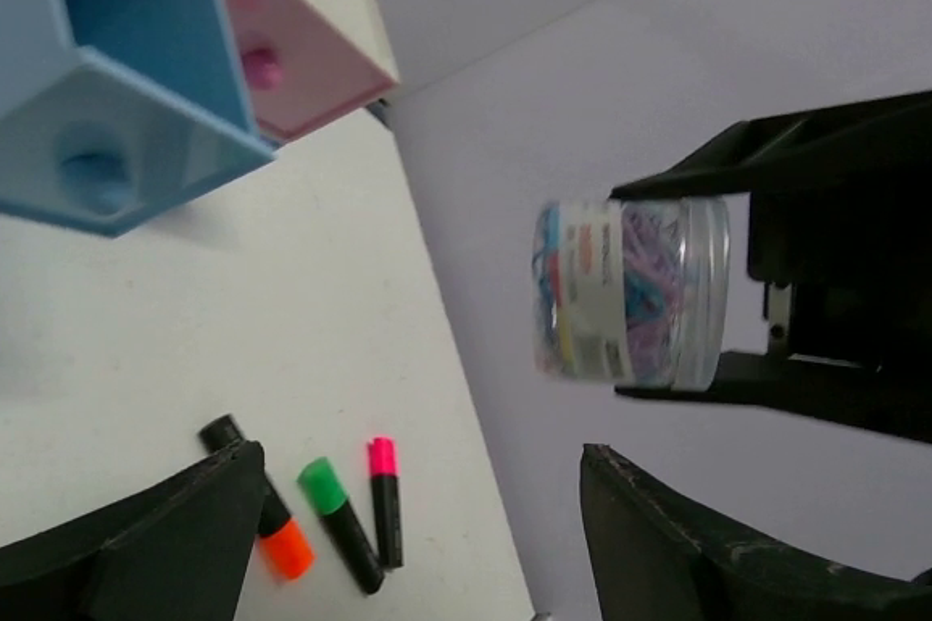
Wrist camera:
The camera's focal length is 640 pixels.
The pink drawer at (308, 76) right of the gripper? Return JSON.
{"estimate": false}

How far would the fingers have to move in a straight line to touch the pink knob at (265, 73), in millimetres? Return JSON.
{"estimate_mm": 234}

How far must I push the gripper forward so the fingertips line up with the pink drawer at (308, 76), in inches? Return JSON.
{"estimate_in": 10}

